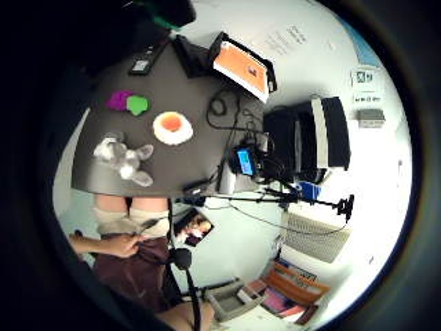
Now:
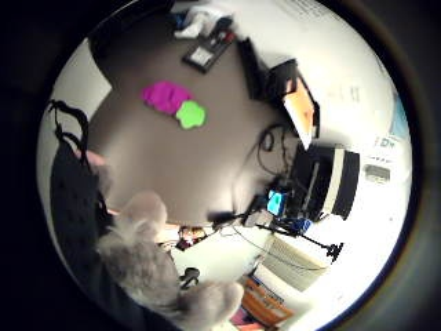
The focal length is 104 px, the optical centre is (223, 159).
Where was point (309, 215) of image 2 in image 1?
[307, 176]
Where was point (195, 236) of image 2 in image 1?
[202, 229]
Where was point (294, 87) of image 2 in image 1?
[217, 52]
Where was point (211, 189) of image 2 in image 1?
[171, 159]
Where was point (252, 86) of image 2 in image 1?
[190, 68]
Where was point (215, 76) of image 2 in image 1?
[156, 74]
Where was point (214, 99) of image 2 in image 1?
[156, 90]
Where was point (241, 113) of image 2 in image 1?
[183, 92]
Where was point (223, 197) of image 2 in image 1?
[186, 165]
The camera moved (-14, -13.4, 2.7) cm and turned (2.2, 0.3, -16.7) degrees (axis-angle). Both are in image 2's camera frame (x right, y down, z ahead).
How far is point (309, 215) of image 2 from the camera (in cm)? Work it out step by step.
In image 1: (307, 176)
Lens distortion: too large to triangulate
Depth ≈ 66.4 cm
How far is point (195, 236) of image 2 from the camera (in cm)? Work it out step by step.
In image 1: (202, 229)
Lens distortion: too large to triangulate
Depth ≈ 88.6 cm
